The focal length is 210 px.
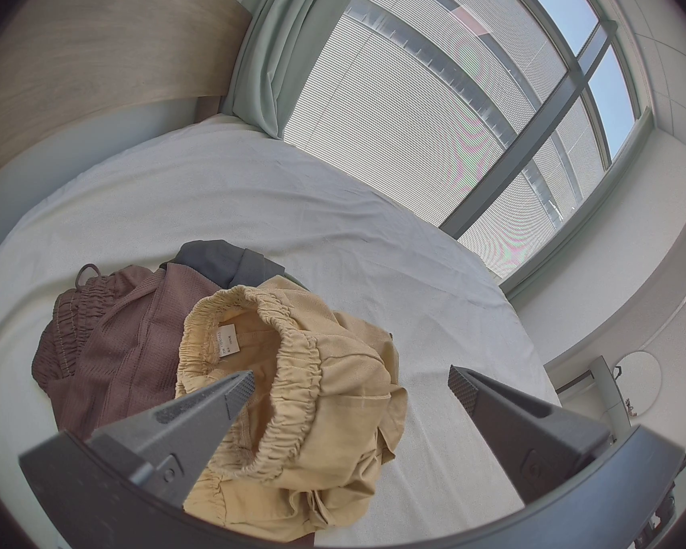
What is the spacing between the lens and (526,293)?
5.242 ft

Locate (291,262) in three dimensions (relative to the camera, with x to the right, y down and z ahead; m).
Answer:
(-0.094, -0.022, 0.372)

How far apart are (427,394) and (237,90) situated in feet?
3.93

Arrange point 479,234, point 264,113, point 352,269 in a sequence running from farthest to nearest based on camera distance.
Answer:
1. point 479,234
2. point 264,113
3. point 352,269

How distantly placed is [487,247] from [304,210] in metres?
1.62

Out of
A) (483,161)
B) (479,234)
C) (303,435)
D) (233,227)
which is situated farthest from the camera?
(479,234)

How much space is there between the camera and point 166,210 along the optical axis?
0.28 metres

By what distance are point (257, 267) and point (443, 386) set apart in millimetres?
406

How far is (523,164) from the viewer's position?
3.183 feet

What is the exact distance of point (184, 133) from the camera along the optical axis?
0.46 meters

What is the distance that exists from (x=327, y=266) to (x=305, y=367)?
0.32 metres

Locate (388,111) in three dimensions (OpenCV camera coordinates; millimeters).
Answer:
(231, -844, 885)

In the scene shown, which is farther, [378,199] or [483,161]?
[483,161]

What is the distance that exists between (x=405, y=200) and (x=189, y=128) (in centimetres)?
122.4

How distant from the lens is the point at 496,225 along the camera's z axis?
1.34 meters

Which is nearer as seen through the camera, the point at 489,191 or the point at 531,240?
the point at 489,191

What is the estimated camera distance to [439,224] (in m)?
1.47

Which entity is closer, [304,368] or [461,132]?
[304,368]

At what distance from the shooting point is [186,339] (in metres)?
0.15

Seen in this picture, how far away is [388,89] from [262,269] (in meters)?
1.11

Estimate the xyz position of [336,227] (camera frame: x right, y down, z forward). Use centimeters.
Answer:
(-1.7, -12.5, 54.5)

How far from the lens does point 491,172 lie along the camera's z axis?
114.4 centimetres

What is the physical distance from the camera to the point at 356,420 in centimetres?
12.0
